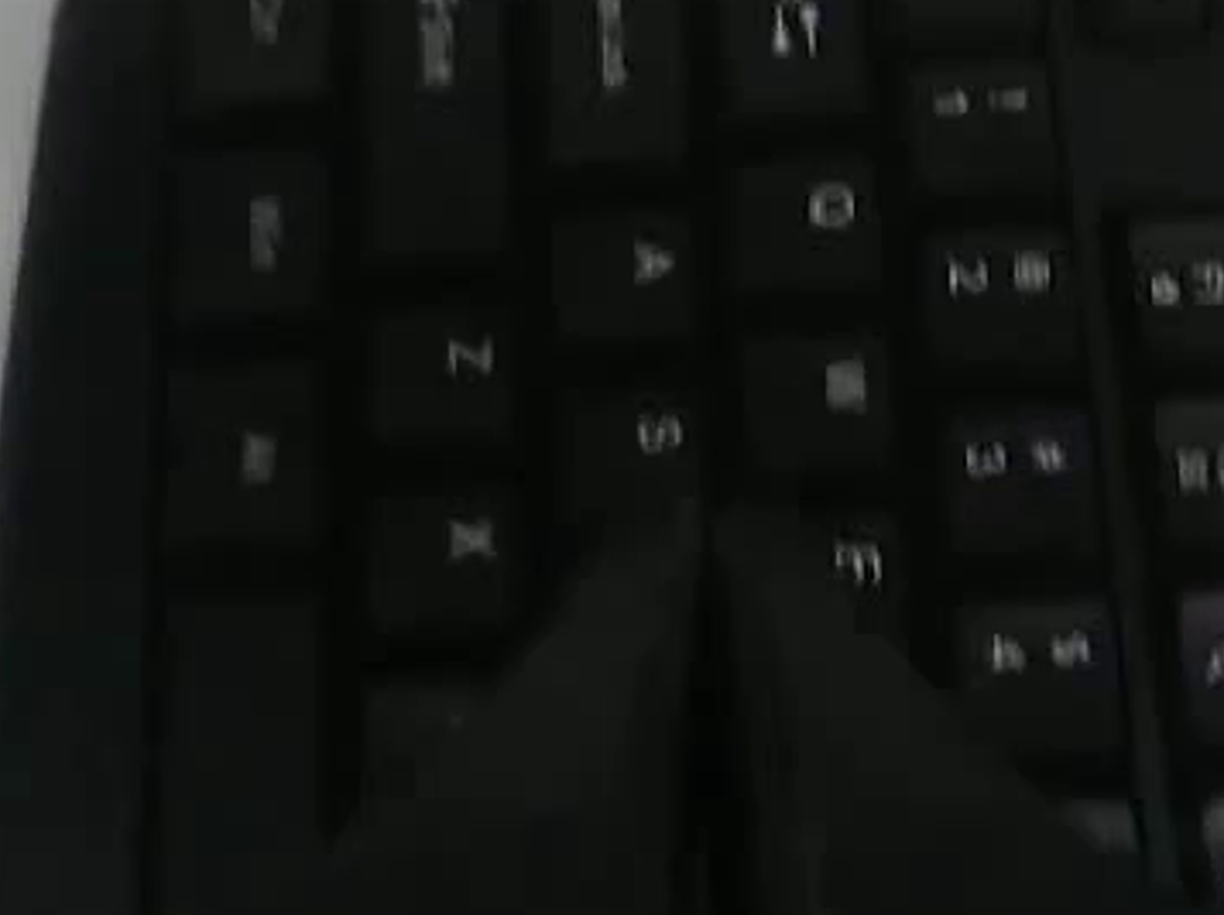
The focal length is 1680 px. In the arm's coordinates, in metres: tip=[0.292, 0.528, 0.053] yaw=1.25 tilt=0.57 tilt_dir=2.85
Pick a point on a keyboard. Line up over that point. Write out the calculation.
Keyboard: pixel (913, 200)
Where the gripper would land: (702, 675)
Offset right in the image: about 0.021 m
Offset up in the image: about 0.048 m
Image right, in the arm's axes = (cos(yaw), sin(yaw)) = (cos(1.25), sin(1.25)) = (0.315, 0.949)
Image up, in the arm's axes = (-sin(yaw), cos(yaw)) = (-0.949, 0.315)
Move = offset right * image right + offset up * image up = 0.021 * (0.315, 0.949) + 0.048 * (-0.949, 0.315) = (-0.039, 0.035) m
New position = tip + move = (0.292, 0.528) + (-0.039, 0.035) = (0.253, 0.563) m
Distance to move = sqrt((-0.039)^2 + 0.035^2) = 0.052 m
Lined up before moving (within 0.02 m)? 0.052 >= 0.02, so no
